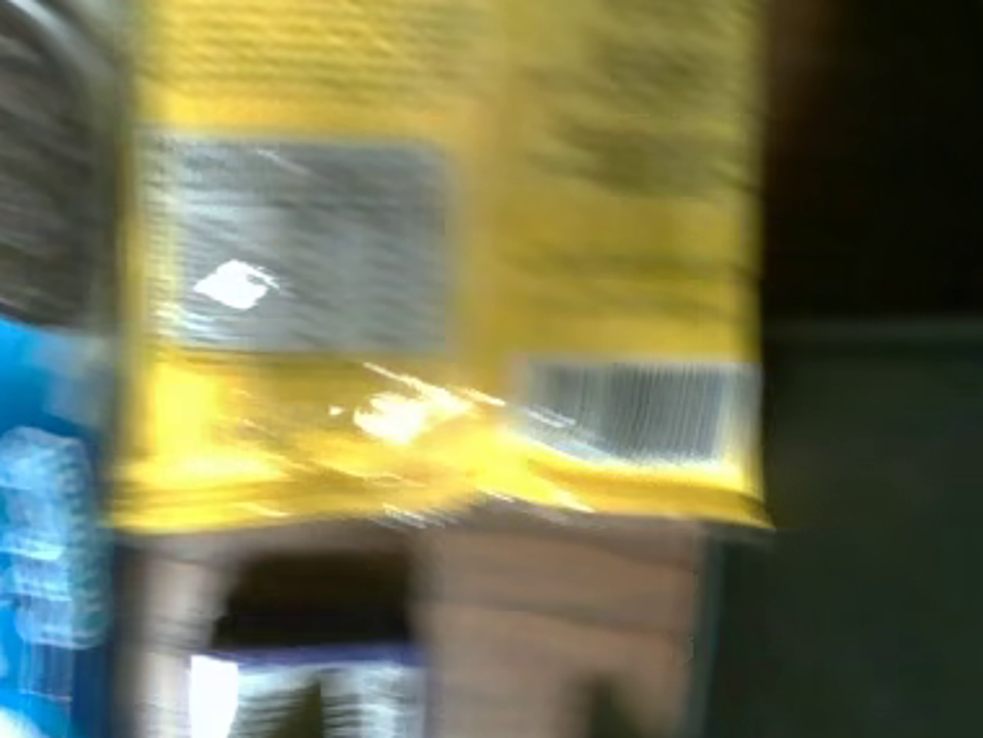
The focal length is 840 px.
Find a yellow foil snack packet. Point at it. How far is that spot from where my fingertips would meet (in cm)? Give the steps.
Where the fingertips would meet: pixel (442, 712), depth: about 9.5 cm
Yellow foil snack packet: pixel (441, 223), depth: about 12.7 cm
Forward = object depth - fingertip depth = 12.7 - 9.5 = 3.2 cm
Right of the fingertips: about -0.1 cm
Down from the fingertips: about -6.2 cm
Total distance = sqrt(forward^2 + right^2 + down^2) = sqrt(3.2^2 + (-0.1)^2 + (-6.2)^2) = 7.0 cm
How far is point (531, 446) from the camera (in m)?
0.14
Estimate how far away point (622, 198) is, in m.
0.13
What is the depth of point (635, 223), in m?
0.13
